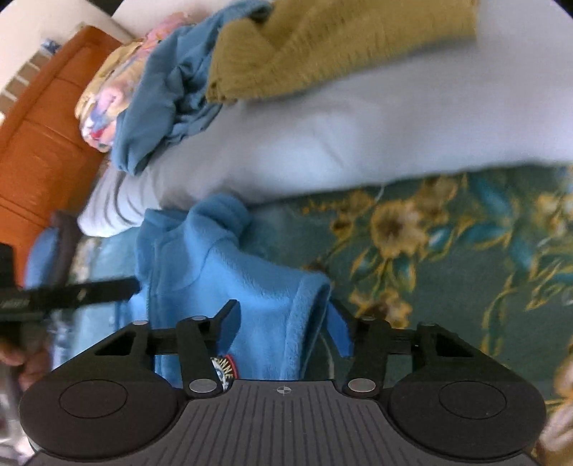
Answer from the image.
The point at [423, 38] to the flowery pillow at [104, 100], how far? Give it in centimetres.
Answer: 98.2
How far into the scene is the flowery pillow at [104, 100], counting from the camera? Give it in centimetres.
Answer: 68.1
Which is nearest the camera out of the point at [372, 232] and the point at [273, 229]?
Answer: point at [372, 232]
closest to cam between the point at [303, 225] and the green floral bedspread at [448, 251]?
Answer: green floral bedspread at [448, 251]
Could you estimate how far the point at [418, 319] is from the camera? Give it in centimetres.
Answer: 14.1
